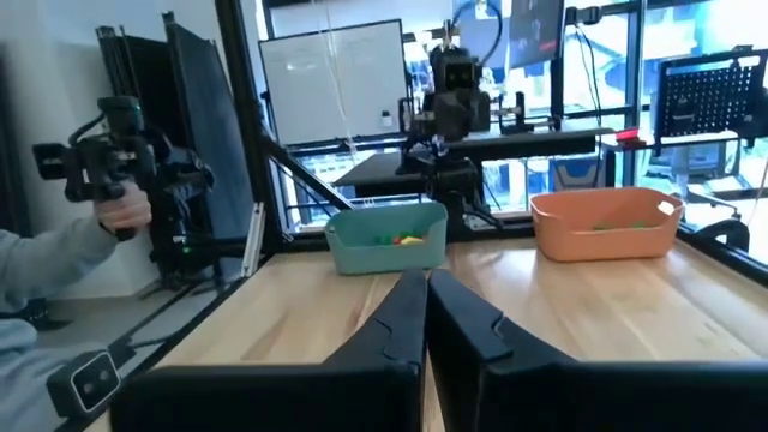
Would a gripper entering from the left border of the photo reach the orange tray at [622, 232] sooner than one entering from the right border?
(1) yes
(2) no

2

To push the orange tray at [622, 232] aside, should the gripper travel along the right or left part of the frame?
(1) right
(2) left

1

